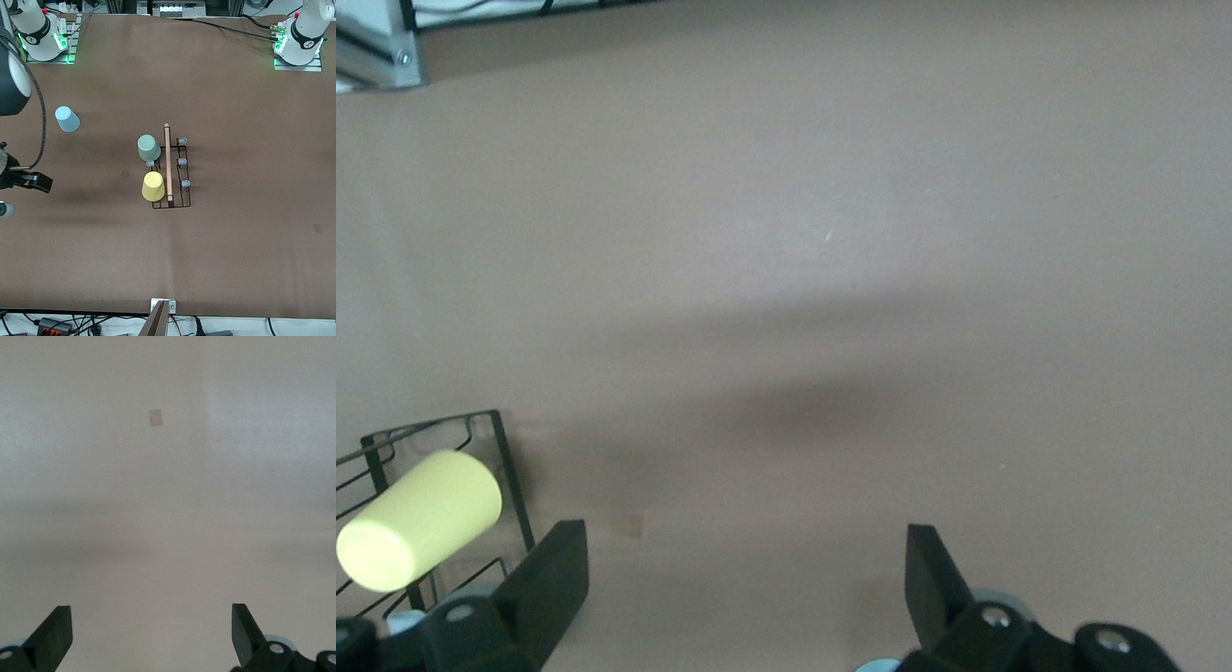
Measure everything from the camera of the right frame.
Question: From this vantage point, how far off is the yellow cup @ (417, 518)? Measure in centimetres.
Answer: 37.1

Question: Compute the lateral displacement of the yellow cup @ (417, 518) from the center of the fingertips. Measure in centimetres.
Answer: left 24.4

